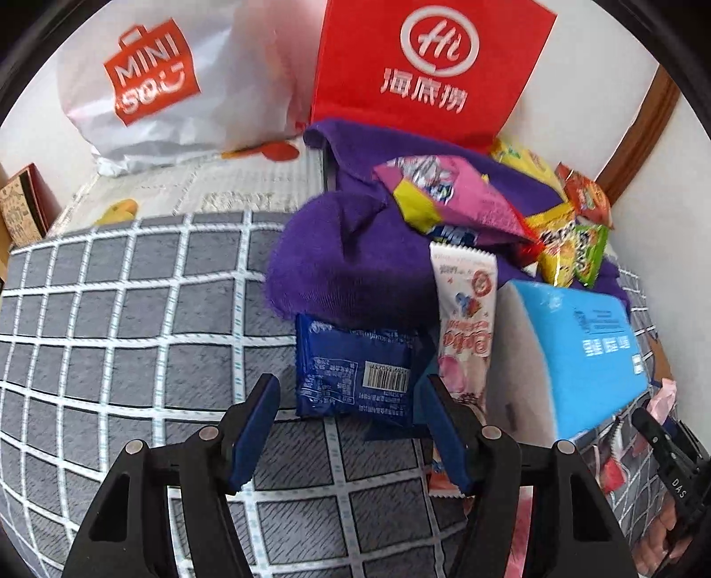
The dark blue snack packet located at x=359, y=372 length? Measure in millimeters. 60
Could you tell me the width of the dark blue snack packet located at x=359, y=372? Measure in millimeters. 40
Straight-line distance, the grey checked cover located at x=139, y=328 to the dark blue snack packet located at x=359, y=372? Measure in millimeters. 125
